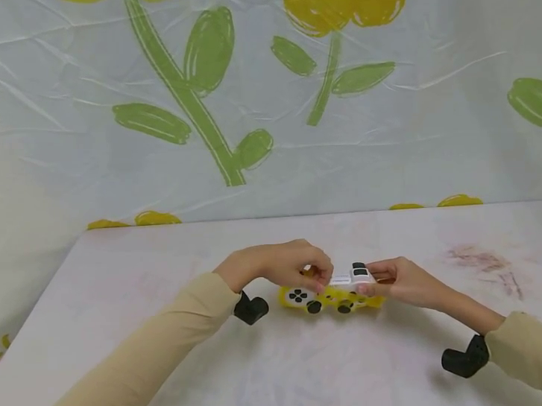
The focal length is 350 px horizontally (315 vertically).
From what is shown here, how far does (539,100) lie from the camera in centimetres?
50.4

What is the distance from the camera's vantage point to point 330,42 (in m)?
0.453

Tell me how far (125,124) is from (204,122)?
4.95 inches

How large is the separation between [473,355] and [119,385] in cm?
36.7

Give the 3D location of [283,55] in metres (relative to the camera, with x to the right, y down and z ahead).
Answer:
(0.018, -0.226, 0.472)

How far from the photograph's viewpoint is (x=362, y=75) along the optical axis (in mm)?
491

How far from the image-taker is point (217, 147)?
0.610m

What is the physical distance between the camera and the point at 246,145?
1.963 ft

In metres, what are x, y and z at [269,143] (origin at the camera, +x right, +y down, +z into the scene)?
(-0.003, -0.110, 0.585)

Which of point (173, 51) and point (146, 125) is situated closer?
point (173, 51)

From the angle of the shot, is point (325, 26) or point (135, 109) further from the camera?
point (135, 109)

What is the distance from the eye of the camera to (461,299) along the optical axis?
42.2 centimetres

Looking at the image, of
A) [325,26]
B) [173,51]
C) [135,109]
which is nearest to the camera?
[325,26]

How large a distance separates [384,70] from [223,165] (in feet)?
1.067

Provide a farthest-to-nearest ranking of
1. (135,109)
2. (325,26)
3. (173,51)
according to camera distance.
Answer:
(135,109)
(173,51)
(325,26)

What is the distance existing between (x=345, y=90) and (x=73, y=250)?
0.630 metres

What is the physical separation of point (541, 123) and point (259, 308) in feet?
1.793

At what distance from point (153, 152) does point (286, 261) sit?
0.340 m

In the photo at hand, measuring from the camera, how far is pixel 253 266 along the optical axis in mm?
433

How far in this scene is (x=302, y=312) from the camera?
1.854ft

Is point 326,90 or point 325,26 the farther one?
point 326,90

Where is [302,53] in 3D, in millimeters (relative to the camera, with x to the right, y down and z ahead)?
(44, -228, 468)

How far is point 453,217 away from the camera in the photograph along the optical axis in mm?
674
